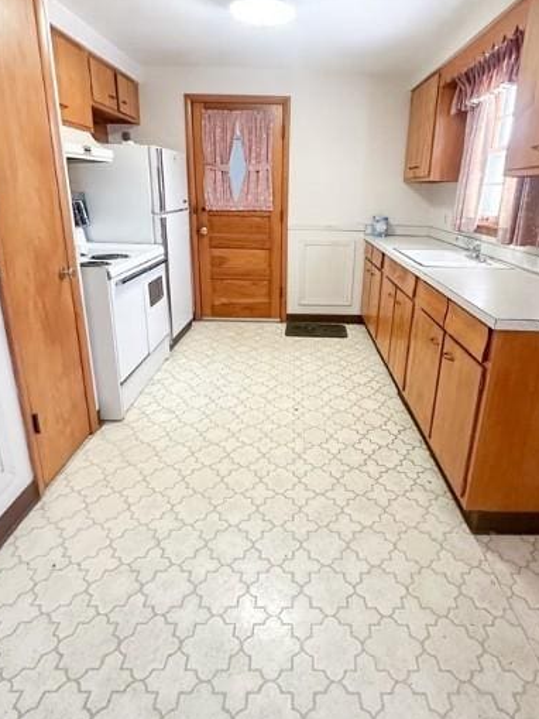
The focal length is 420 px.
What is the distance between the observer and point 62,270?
2070mm

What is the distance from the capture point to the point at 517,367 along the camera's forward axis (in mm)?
1484

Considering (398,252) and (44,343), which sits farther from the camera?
(398,252)

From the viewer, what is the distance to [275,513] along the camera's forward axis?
1887 millimetres

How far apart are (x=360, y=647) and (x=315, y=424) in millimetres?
1255

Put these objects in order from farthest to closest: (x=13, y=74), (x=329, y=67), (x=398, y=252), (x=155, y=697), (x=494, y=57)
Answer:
(x=329, y=67) → (x=398, y=252) → (x=494, y=57) → (x=13, y=74) → (x=155, y=697)

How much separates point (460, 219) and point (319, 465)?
197 cm

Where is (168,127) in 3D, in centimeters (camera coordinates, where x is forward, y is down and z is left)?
(377, -211, 90)

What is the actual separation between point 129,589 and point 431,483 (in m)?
1.35

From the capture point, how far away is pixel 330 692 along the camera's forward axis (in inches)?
49.1

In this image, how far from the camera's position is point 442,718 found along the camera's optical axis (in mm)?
1180

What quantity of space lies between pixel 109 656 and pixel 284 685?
1.74 ft

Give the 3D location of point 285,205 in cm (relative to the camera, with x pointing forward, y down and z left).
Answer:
(394, -148, -17)

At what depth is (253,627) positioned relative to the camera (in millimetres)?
1432

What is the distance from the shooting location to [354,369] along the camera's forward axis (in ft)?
10.6

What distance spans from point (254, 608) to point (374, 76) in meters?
4.05

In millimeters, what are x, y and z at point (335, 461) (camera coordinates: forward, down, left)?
(2196, 507, -344)

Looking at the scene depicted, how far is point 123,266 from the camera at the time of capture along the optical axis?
250 cm

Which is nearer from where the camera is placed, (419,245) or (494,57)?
(494,57)

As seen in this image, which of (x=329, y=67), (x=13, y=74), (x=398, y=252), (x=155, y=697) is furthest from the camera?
(x=329, y=67)

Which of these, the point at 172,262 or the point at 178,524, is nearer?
the point at 178,524

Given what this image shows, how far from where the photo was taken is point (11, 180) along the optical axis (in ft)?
5.51

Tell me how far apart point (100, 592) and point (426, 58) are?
3.91 meters
